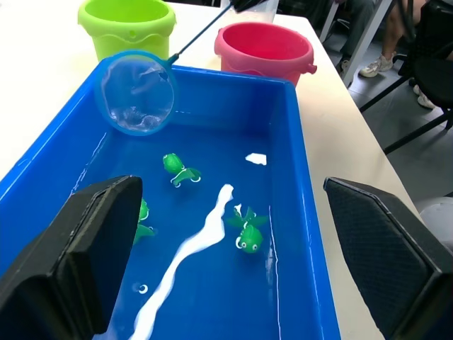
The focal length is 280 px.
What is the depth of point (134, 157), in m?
0.269
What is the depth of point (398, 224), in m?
0.062
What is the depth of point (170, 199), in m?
0.239
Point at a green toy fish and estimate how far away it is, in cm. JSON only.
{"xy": [249, 241], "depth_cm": 20.1}
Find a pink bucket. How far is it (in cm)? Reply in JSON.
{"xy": [241, 42], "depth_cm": 37.1}
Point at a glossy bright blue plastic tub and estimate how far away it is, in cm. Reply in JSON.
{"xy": [228, 294], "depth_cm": 19.0}
